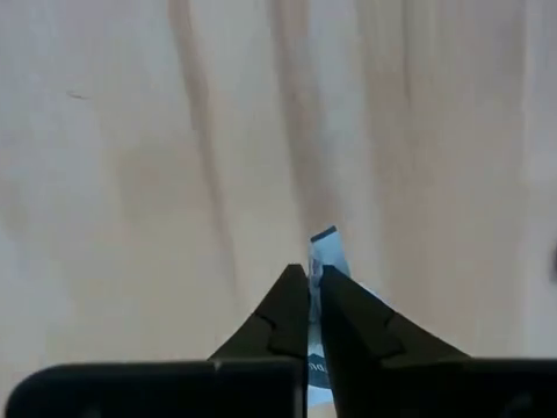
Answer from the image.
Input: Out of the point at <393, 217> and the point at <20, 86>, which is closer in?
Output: The point at <20, 86>
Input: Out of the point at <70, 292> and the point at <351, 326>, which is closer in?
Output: The point at <351, 326>
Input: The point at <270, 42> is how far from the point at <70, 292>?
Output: 0.171 metres
